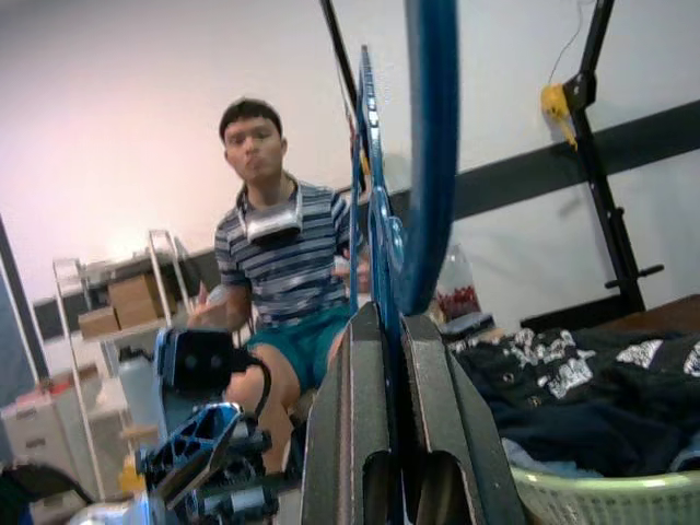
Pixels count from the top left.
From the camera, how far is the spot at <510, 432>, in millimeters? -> It's roughly 421 millimeters from the lens.
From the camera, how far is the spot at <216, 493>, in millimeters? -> It's roughly 232 millimeters from the lens.
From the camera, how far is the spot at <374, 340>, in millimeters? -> It's roughly 84 millimeters from the lens.
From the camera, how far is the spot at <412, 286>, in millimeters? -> It's roughly 66 millimeters from the lens.
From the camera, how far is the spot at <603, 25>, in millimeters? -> It's roughly 1475 millimeters from the lens.
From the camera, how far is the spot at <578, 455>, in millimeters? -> It's roughly 369 millimeters from the lens.
